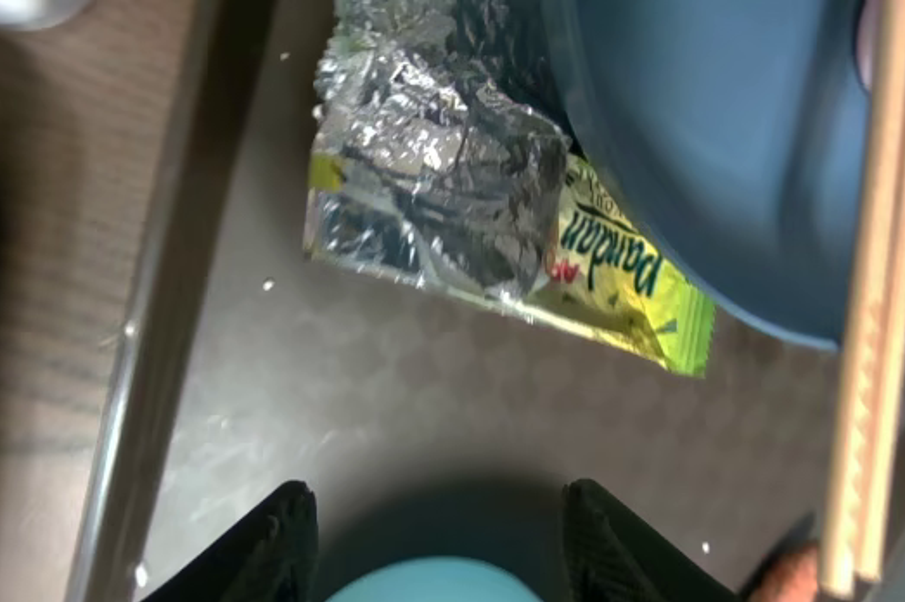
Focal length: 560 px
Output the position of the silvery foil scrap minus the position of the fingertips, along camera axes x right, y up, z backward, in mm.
(4, 71, -39)
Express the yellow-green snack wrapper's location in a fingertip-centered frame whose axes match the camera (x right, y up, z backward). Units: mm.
(56, 38, -72)
